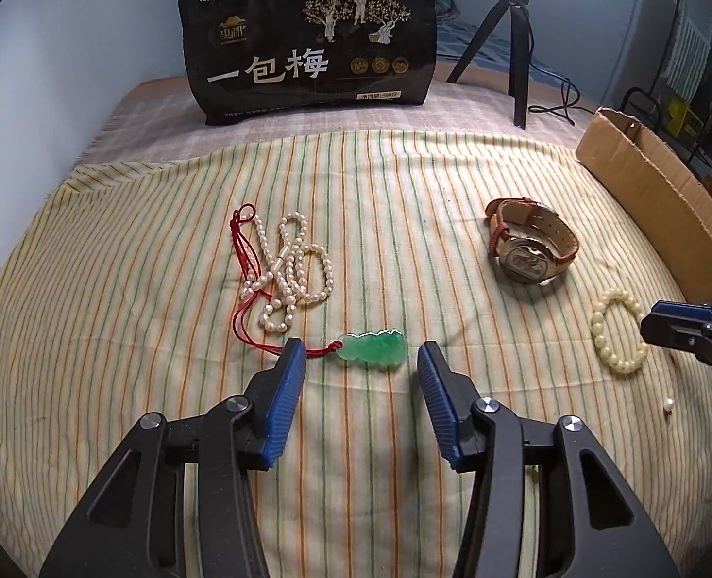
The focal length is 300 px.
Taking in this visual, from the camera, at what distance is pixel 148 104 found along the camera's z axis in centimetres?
28.3

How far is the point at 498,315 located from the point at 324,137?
181mm

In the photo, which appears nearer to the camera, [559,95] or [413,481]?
[413,481]

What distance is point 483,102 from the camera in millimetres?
291

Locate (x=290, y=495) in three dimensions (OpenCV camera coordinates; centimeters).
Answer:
(-2.6, 8.3, 9.7)

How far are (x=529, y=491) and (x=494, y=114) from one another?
0.350 meters

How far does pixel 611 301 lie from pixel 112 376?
0.297 meters

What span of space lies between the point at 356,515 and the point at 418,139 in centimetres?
25.2

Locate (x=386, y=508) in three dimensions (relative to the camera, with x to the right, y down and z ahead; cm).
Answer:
(1.2, 8.8, 9.6)

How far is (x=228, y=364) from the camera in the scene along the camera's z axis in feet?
0.403

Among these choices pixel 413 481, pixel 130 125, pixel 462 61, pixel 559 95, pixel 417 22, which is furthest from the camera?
pixel 559 95

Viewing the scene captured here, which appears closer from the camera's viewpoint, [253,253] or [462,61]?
[253,253]

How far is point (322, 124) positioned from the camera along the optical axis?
9.11 inches

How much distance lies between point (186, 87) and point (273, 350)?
412 millimetres

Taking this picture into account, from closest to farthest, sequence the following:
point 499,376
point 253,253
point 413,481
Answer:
point 413,481
point 499,376
point 253,253

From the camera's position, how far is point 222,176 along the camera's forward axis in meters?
0.187

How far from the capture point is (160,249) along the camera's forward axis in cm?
15.2

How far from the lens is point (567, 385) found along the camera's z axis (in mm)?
120

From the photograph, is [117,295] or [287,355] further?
[117,295]

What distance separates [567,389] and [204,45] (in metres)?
0.363

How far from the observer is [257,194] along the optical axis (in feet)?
0.587

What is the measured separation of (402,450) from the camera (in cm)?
10.9

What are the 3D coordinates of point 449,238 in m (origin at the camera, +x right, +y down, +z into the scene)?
(0.054, -0.029, 0.168)
